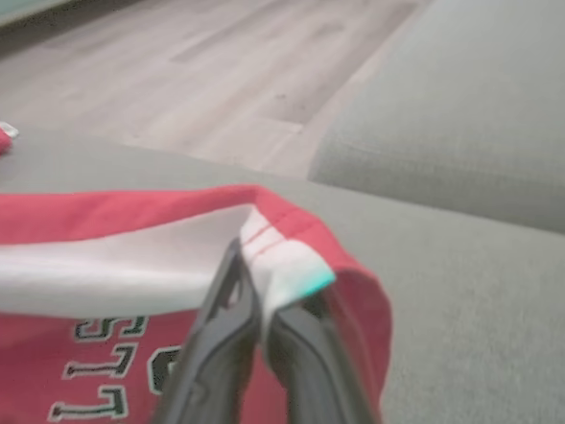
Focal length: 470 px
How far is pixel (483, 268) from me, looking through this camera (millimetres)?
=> I'd estimate 304 mm.
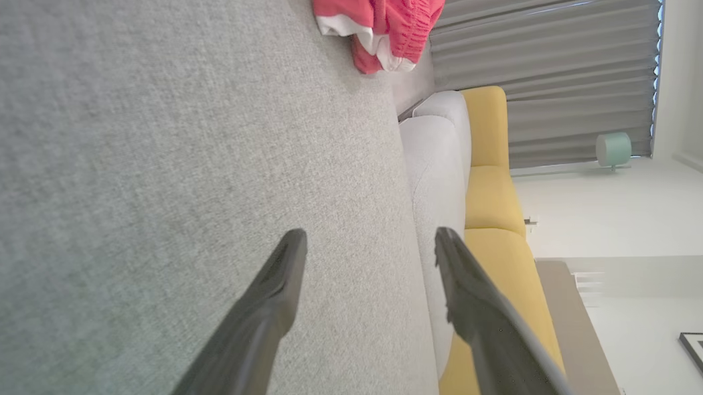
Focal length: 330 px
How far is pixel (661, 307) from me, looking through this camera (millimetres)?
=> I'd estimate 1558 mm.
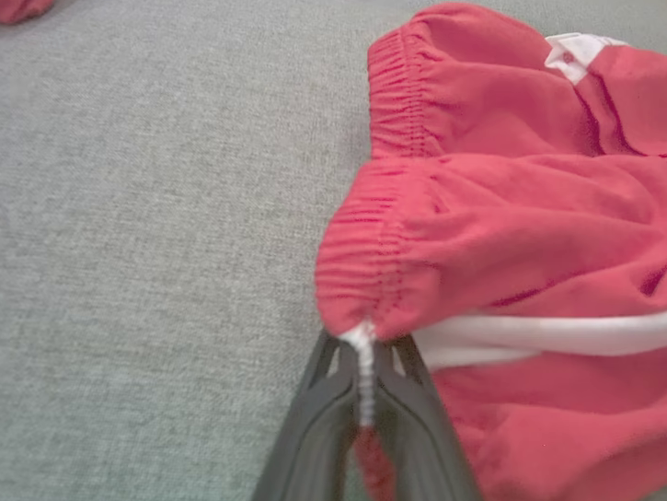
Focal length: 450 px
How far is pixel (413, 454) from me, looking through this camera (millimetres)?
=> I'd estimate 66 mm.
